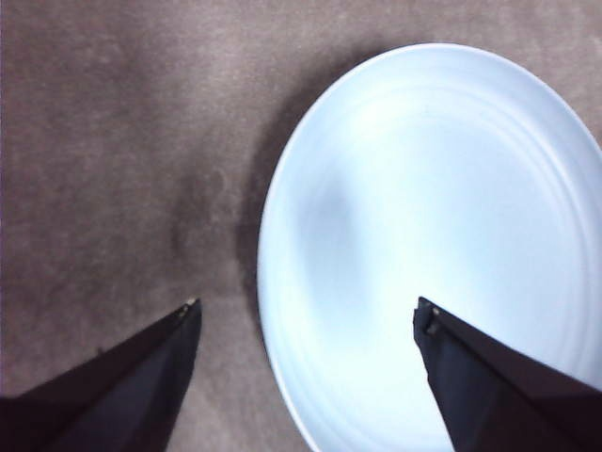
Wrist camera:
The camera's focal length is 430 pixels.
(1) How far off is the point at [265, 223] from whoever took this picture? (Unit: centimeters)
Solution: About 17.2 cm.
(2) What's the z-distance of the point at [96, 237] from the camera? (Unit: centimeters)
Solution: About 16.2 cm.
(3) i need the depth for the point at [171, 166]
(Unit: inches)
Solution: About 6.9 in.
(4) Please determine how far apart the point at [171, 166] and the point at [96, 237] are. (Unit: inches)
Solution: About 1.6 in.
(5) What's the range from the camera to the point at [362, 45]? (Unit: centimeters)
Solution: About 21.7 cm.
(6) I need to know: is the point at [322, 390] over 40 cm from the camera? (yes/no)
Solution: No.
